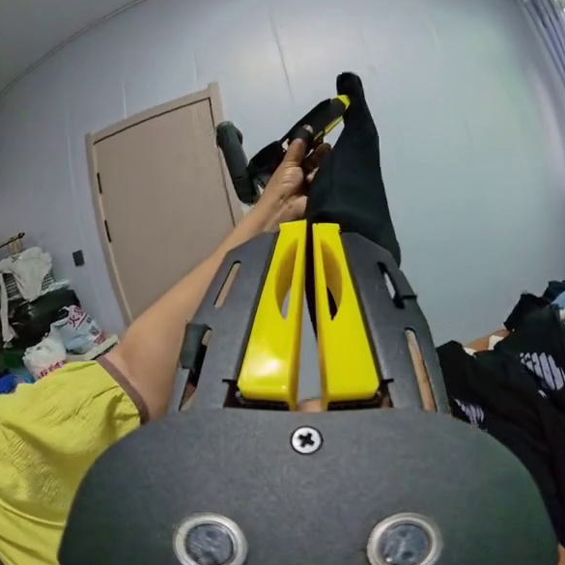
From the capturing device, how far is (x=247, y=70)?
1.264 meters

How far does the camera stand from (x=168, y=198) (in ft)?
4.966

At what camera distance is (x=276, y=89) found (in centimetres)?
128.0

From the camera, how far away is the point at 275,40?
1204 mm

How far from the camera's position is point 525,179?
134.2 centimetres

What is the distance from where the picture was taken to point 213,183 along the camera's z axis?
1486 millimetres

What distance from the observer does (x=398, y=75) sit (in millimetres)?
1220
